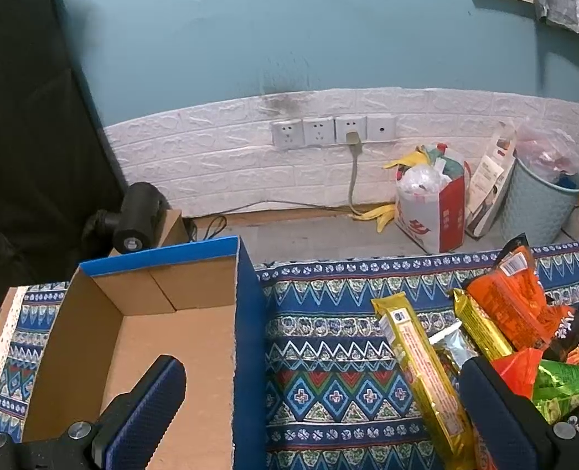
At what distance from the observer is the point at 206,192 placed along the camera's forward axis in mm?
1045

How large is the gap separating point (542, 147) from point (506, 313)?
65.0 centimetres

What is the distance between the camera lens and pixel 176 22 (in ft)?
2.258

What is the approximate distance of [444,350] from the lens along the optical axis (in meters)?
0.332

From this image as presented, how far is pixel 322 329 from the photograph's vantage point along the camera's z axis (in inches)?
14.71

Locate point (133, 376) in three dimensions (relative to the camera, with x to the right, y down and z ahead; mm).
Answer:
(-201, 172, 369)

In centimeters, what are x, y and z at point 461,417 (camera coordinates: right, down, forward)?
(16.4, 17.5, 26.2)

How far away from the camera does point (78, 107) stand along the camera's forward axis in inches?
29.56

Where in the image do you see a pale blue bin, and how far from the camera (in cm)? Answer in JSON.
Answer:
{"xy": [538, 206], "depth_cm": 74.4}

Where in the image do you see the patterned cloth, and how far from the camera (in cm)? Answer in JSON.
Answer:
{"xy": [339, 397], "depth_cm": 31.8}

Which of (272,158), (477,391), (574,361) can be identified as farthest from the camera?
(272,158)

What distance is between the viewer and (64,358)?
1.003 ft

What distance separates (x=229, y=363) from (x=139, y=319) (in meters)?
0.158

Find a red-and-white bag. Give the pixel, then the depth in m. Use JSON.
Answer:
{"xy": [433, 214], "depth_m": 0.776}

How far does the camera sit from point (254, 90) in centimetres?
82.4

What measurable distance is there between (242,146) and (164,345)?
664mm

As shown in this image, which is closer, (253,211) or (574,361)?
(574,361)

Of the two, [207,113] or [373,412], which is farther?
[207,113]

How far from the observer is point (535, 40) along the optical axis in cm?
62.7

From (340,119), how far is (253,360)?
730 mm
